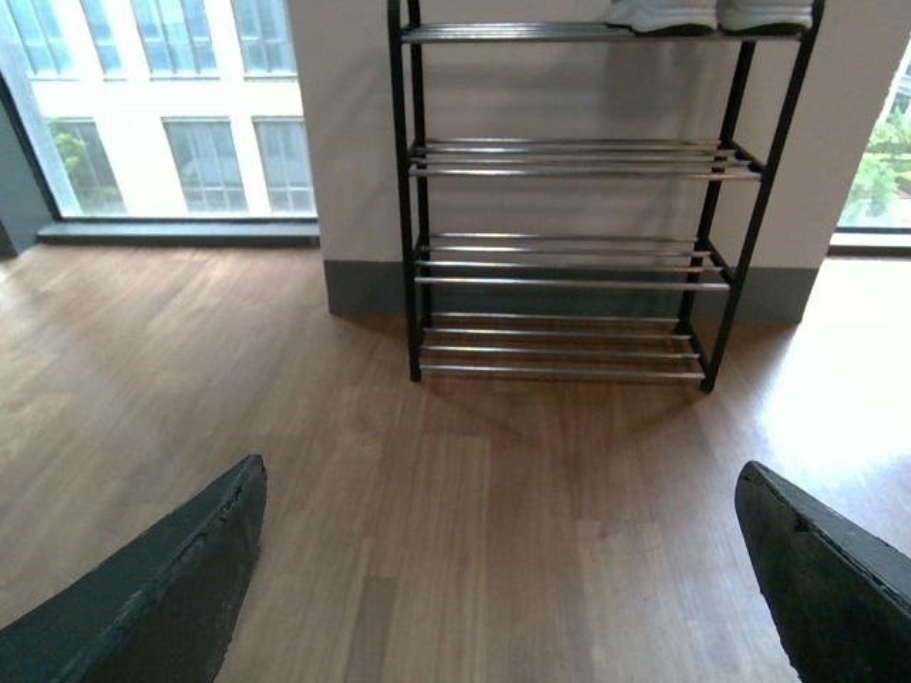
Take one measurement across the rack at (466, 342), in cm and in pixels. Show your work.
Actual size ≈ 51.2 cm
Opposite edges: (399, 195), (769, 195)
Size in pixels = 769 − 399 = 370 px
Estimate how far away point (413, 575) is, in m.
0.65
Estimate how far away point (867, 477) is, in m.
0.77
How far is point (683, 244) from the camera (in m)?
1.08
